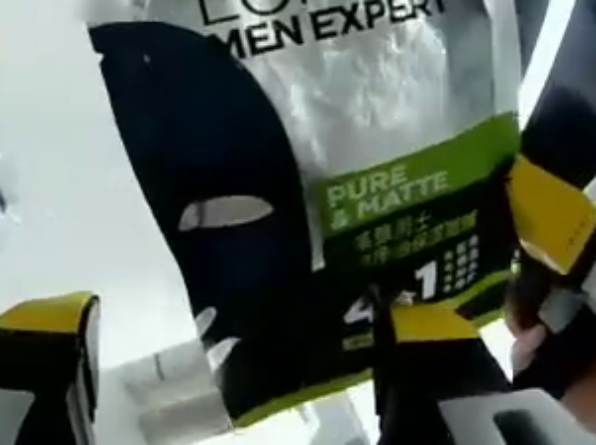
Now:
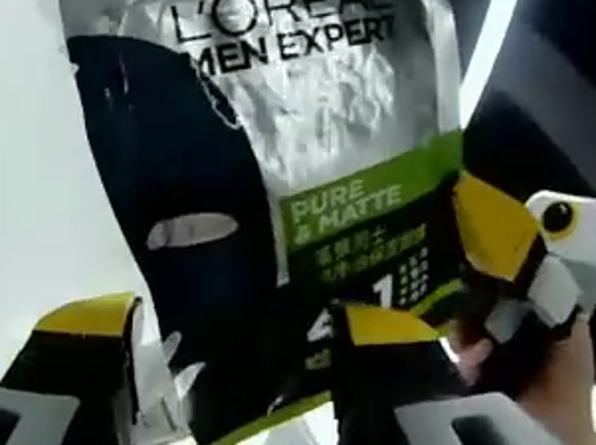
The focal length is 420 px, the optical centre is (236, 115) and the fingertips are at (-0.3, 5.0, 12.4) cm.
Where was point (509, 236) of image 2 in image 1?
[566, 225]
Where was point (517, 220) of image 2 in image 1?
[575, 209]
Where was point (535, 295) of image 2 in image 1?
[590, 288]
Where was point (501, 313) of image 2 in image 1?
[555, 302]
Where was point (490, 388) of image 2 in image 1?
[533, 383]
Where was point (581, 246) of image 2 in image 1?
out of view
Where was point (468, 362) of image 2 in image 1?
[523, 347]
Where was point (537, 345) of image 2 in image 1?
[593, 336]
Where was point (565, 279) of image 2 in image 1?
out of view
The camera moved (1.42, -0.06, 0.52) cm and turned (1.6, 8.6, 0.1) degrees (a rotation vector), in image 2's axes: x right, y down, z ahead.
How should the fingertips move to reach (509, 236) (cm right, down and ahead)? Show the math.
In image 1: (566, 225)
Lens distortion: too large to triangulate
Depth by eye ≈ 13.2 cm
Right of the camera ≈ 10.5 cm
Down from the camera ≈ 4.7 cm
From the fingertips = (right, down, depth) - fingertips = (10.5, 4.7, 13.2) - (-0.3, 5.0, 12.4) = (10.8, -0.3, 0.8) cm
Between the fingers? no
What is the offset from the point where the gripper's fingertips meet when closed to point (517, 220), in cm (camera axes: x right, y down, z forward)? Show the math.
In image 1: (575, 209)
Lens distortion: too large to triangulate
Depth by eye ≈ 13.2 cm
Right of the camera ≈ 10.9 cm
Down from the camera ≈ 4.0 cm
From the fingertips = (right, down, depth) - fingertips = (10.9, 4.0, 13.2) - (-0.3, 5.0, 12.4) = (11.2, -1.0, 0.8) cm
Between the fingers? no
